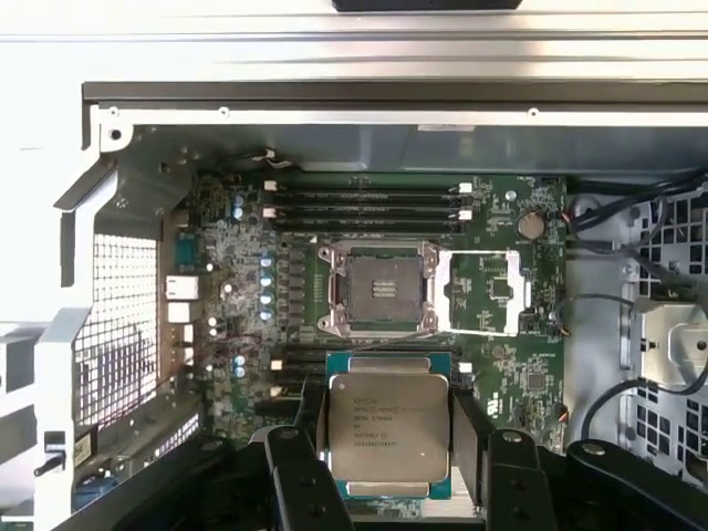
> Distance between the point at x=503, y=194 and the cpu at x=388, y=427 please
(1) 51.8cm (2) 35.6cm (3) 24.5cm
3
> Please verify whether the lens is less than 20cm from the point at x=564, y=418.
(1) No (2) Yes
1
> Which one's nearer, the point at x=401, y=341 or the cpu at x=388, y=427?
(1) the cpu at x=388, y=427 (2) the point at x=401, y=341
1
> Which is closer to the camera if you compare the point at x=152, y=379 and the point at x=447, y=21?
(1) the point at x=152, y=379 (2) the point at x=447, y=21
2
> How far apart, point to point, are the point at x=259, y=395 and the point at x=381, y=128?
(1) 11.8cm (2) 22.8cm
2
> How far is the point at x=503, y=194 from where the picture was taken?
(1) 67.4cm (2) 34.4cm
2
